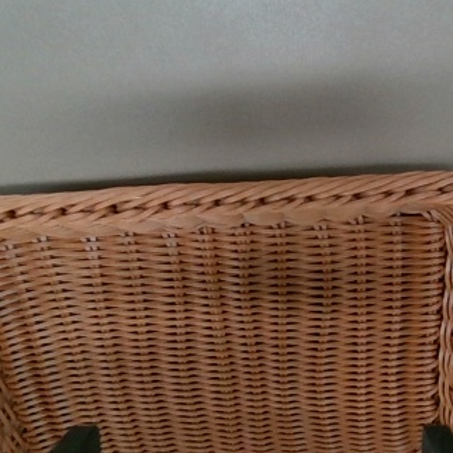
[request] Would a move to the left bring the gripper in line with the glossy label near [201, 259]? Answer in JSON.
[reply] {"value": null}
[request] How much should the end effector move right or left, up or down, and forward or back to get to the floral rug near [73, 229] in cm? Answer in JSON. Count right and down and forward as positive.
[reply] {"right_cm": null, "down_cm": null, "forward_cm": null}
